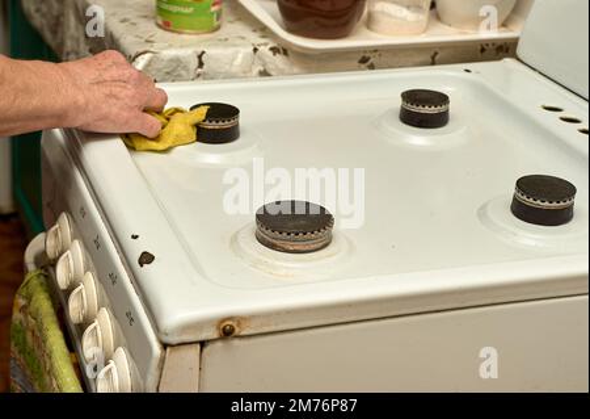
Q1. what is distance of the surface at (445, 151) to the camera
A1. 1.92m

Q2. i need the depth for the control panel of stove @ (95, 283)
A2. 1.74m

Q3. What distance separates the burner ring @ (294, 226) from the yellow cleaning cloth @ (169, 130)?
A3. 0.31m

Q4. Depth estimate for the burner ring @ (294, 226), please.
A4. 1.65m

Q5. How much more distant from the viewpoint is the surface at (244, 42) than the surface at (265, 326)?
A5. 0.58m

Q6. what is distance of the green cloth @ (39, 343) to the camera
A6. 1.91m

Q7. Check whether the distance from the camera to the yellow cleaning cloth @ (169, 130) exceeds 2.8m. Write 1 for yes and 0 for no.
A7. 0

